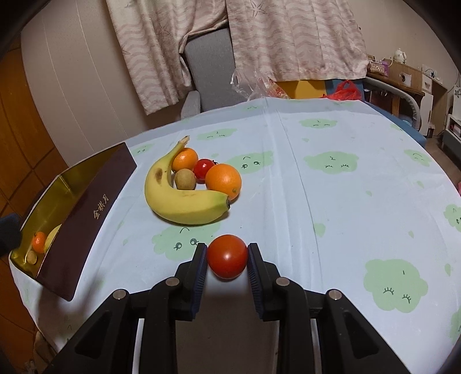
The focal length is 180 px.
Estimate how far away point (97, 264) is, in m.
0.15
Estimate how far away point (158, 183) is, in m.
0.18
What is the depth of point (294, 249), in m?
0.12
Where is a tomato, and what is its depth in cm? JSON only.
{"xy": [227, 256], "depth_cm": 10.6}
